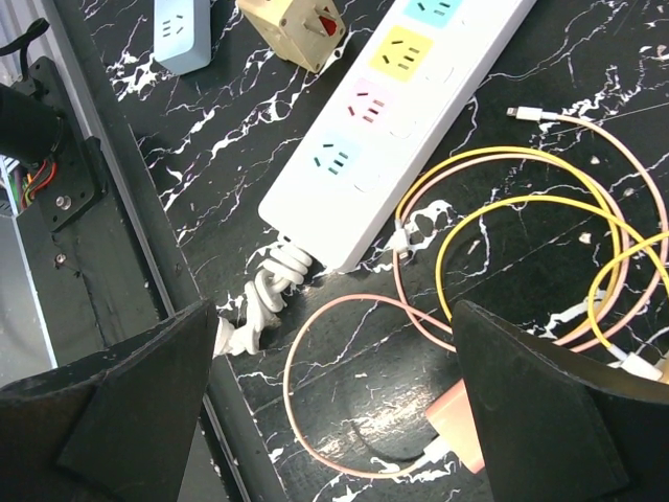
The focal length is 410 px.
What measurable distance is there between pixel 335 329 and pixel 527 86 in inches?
8.29

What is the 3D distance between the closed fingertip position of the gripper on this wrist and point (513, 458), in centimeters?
7.4

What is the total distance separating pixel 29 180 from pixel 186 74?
0.686ft

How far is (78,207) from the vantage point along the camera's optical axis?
0.387m

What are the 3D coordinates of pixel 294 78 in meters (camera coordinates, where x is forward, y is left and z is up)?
(0.336, 0.037, 0.146)

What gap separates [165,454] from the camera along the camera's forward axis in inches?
4.14

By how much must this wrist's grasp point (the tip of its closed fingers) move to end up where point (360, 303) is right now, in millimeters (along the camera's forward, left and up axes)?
(139, -17, -14)

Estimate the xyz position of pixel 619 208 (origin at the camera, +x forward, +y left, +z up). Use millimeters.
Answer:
(241, -167, 28)

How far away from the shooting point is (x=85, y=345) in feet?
1.199

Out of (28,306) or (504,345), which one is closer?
(504,345)

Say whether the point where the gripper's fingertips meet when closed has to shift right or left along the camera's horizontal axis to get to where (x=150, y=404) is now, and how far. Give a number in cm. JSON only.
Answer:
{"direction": "left", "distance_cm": 4.3}

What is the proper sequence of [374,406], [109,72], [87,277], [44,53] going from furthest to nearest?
[44,53]
[109,72]
[87,277]
[374,406]

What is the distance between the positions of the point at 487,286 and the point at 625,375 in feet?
0.603

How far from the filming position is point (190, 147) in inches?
14.33

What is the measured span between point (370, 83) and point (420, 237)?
0.111 metres

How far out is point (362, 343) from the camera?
28.3cm

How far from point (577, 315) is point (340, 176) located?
169mm

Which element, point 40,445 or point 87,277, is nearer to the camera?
point 40,445

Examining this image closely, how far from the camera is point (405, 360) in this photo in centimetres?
27.1

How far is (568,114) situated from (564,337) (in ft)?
0.461

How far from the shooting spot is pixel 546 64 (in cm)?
26.9

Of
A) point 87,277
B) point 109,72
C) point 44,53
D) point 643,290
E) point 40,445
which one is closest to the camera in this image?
point 40,445

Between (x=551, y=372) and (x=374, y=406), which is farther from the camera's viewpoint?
(x=374, y=406)

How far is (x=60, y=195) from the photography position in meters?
0.400

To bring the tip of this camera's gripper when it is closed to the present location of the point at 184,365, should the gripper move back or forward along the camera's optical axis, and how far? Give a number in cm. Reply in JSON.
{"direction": "back", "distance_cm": 3.2}

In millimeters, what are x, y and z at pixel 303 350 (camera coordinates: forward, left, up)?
(297, 25, -69)

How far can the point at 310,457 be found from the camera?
283 mm
